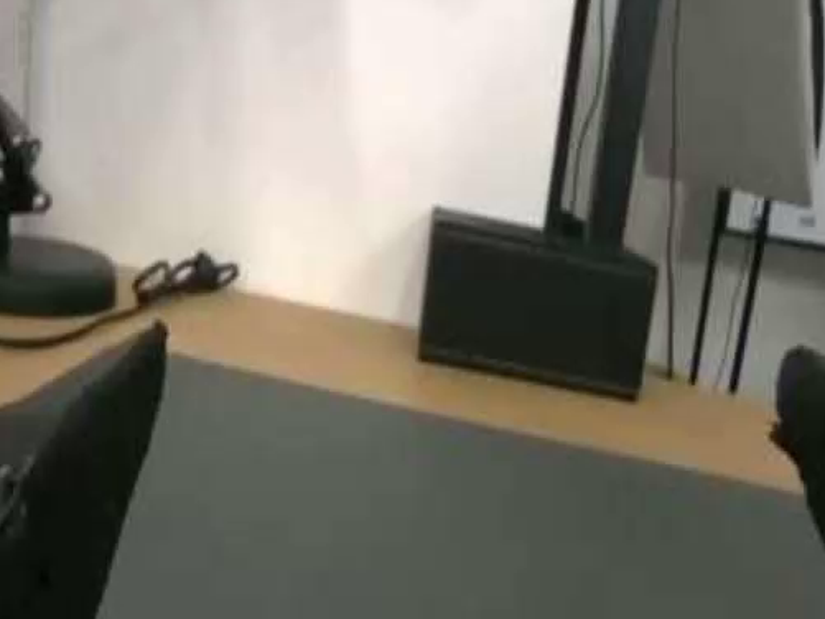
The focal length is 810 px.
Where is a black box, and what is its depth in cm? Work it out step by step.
Location: (526, 303)
Edges: (427, 283), (649, 325)
Size in the image = sqrt((649 - 427)^2 + (325 - 283)^2) = 226 px
Actual size: about 19.4 cm
Distance = focal length * actual size / size in the image = 810 * 19.4 / 226 = 69.5 cm
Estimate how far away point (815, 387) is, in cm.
11.6
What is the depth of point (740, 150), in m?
1.851
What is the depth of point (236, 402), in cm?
53.2
